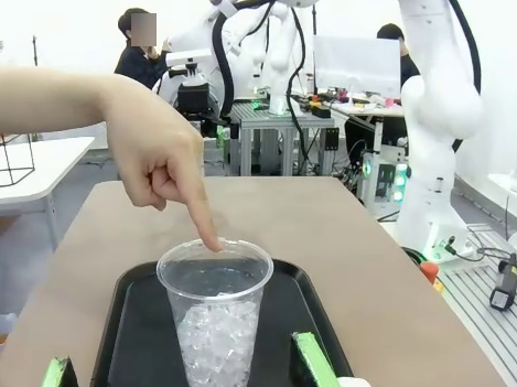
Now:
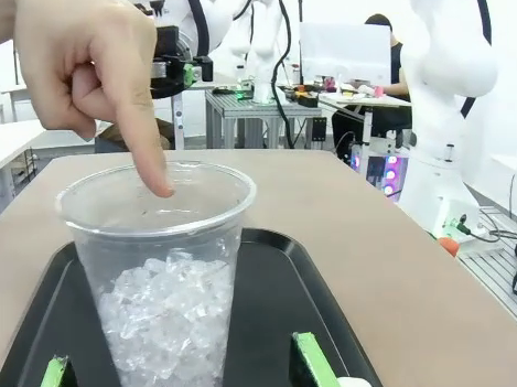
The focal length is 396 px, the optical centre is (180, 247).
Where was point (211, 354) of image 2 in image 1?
[244, 357]
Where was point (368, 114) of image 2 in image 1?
[379, 124]
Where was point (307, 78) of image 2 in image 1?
[320, 88]
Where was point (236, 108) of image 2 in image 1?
[252, 119]
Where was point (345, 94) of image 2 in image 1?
[357, 105]
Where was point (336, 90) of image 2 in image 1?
[348, 101]
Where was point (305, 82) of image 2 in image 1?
[319, 91]
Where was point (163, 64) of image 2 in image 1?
[198, 123]
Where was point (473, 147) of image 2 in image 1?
[480, 150]
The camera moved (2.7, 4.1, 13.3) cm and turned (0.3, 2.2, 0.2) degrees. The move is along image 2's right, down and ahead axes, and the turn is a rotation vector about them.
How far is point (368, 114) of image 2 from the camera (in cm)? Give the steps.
Match in image 1: (379, 124)
Lens distortion: too large to triangulate
Depth by eye ≈ 226.4 cm
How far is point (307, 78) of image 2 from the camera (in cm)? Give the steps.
Match in image 1: (320, 88)
Lens distortion: too large to triangulate
Depth by eye ≈ 242.8 cm
